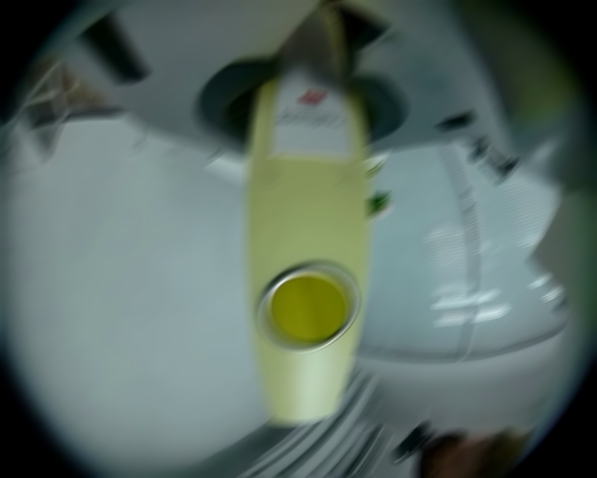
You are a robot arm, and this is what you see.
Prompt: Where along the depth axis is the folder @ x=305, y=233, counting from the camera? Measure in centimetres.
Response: 5.9 cm

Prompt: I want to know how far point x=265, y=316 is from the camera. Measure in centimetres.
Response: 6.1 cm

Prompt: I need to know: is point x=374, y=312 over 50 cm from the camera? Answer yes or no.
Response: yes

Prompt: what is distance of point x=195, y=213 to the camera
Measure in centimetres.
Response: 74.9 cm

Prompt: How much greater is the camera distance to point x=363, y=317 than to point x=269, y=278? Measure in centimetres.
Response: 119.2 cm

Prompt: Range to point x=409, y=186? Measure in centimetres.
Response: 91.3 cm

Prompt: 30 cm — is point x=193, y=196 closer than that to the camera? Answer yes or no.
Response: no

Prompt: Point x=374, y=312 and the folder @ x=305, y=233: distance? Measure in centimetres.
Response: 150.4 cm

